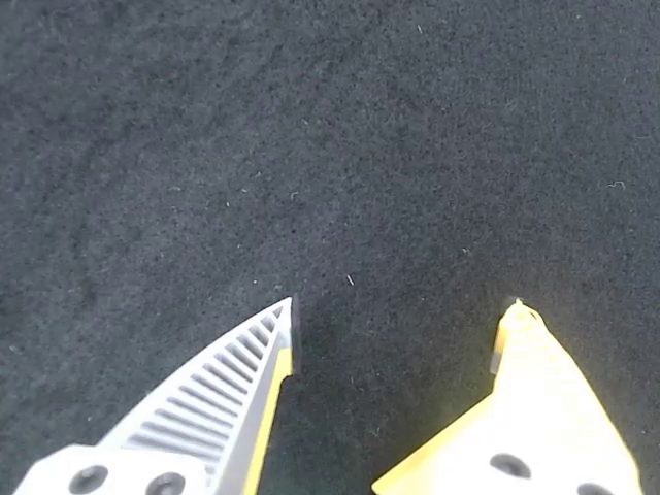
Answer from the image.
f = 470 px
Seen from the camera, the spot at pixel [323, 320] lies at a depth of 0.154 m.
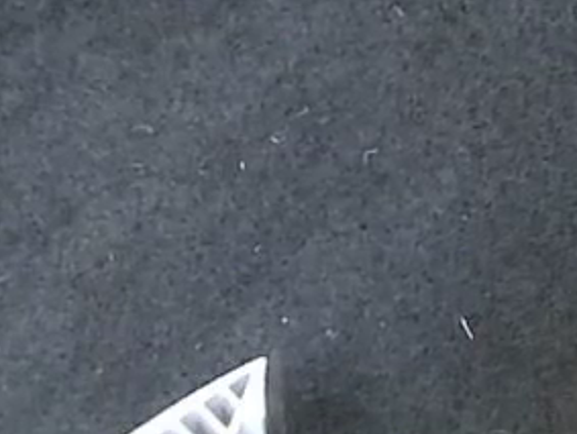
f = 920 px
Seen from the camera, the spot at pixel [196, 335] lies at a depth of 0.148 m.
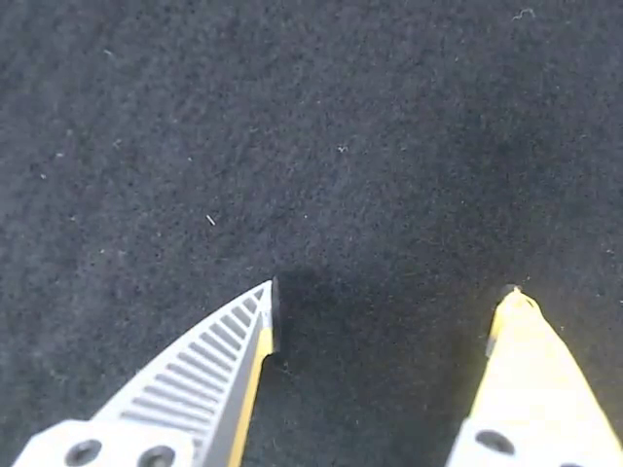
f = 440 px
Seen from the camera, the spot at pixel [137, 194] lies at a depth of 0.128 m.
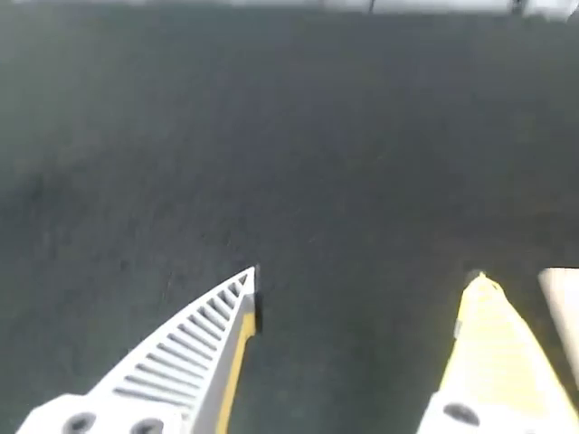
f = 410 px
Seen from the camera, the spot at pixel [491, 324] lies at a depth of 0.102 m.
